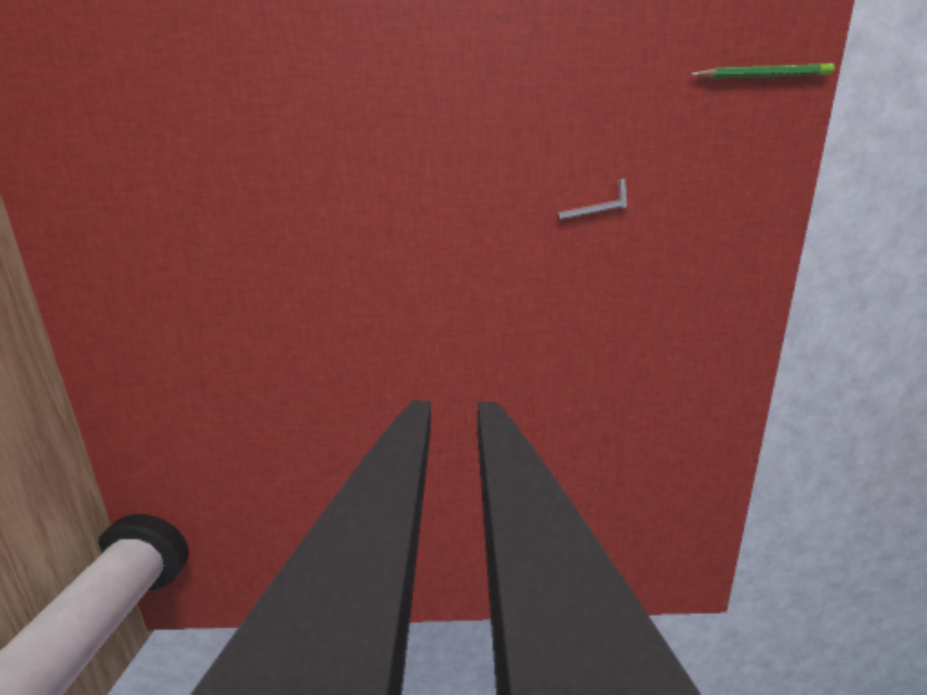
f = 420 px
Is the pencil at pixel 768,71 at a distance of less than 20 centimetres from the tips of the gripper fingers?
No.

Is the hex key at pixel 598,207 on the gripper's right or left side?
Right.

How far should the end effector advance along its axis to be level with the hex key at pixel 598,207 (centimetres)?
25.4 centimetres.

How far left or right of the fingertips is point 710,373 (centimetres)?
25.3 centimetres right.

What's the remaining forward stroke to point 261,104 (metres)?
0.263 metres.

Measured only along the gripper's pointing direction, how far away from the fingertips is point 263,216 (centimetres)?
26.0 centimetres.

